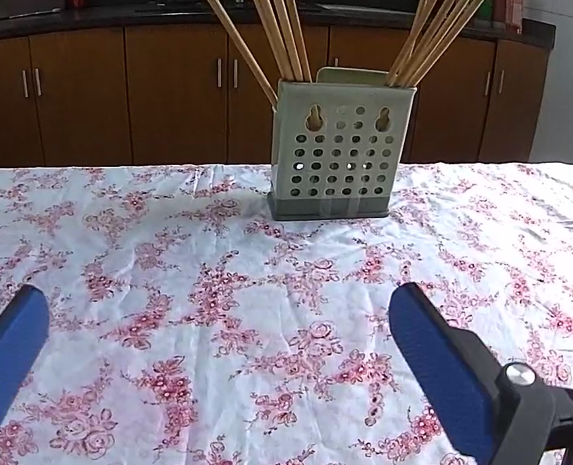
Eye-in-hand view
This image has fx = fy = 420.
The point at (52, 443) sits 19.0 cm from the camera.
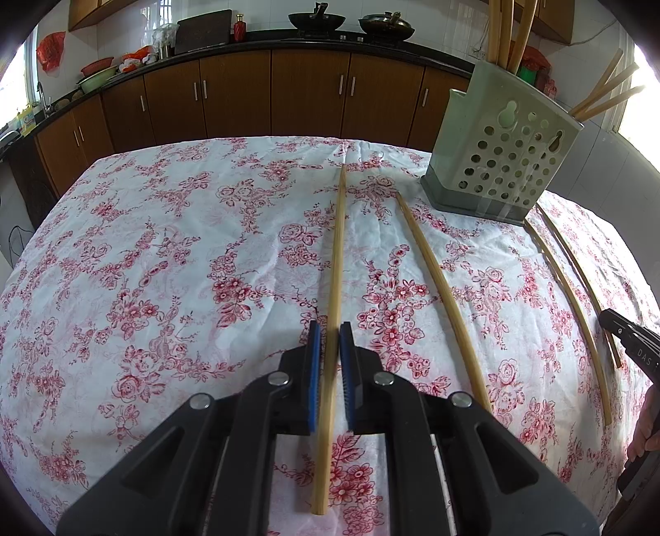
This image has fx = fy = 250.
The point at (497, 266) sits 17.9 cm from the camera.
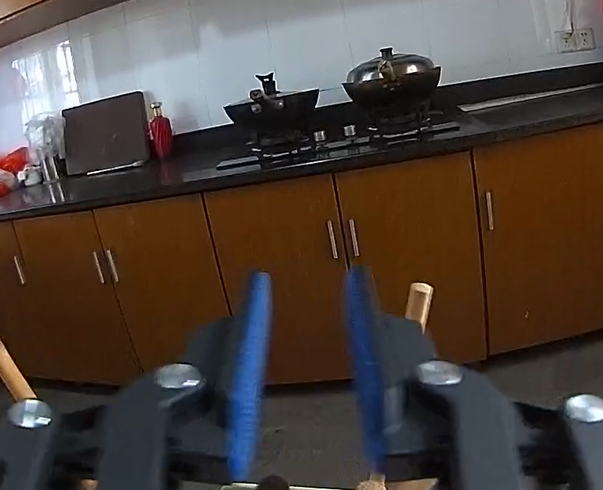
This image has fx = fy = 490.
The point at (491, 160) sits 123.8 cm from the camera.
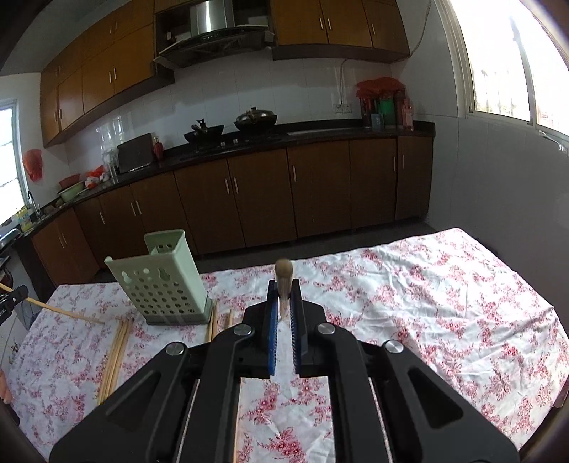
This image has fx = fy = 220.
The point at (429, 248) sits 41.5 cm from the camera.
